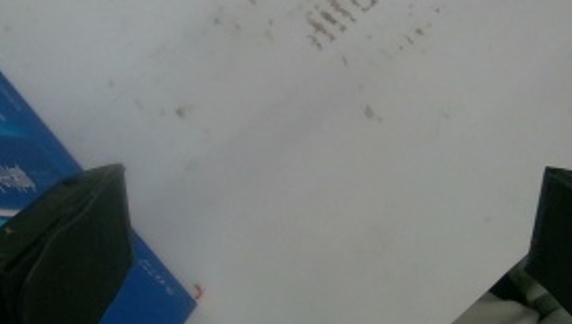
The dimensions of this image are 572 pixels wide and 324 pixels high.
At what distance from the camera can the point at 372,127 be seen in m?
0.345

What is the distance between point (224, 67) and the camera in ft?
1.130

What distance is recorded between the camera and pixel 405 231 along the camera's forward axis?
13.54 inches

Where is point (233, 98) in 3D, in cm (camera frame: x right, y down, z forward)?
(-4.0, -4.9, 34.4)

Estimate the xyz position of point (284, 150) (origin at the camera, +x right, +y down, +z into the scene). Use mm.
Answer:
(-1, -9, 343)

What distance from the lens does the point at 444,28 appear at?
34.9 cm

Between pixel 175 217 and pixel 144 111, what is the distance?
84 mm

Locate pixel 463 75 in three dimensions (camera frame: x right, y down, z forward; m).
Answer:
(0.138, -0.067, 0.348)

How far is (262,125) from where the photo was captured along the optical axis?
0.344 metres

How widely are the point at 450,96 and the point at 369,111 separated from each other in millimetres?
64

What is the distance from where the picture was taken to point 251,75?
0.345 metres

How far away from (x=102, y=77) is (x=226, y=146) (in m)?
0.109

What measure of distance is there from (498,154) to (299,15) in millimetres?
188

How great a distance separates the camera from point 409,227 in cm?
34.4

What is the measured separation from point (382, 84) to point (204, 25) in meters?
0.145

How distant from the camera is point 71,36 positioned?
0.343 meters

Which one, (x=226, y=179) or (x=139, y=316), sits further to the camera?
(x=226, y=179)

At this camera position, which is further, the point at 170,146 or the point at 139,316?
the point at 170,146

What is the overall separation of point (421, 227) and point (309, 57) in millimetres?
156

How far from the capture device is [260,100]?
13.55 inches
